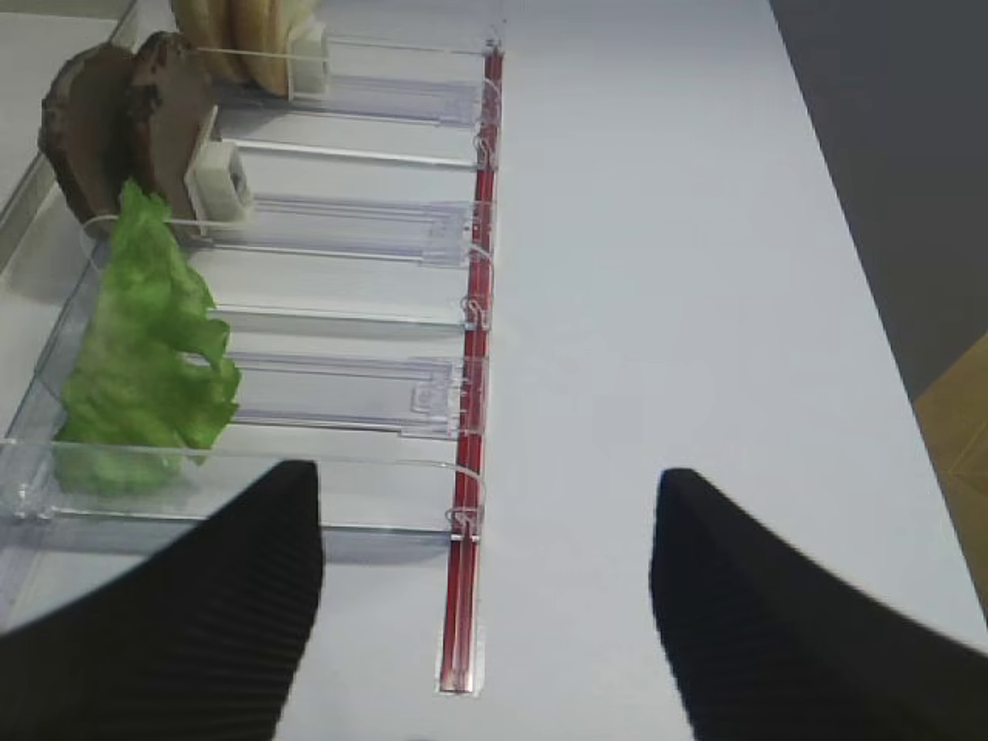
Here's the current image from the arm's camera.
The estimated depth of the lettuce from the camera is 27.2 centimetres.
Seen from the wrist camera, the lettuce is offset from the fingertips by 12.3 centimetres to the left.
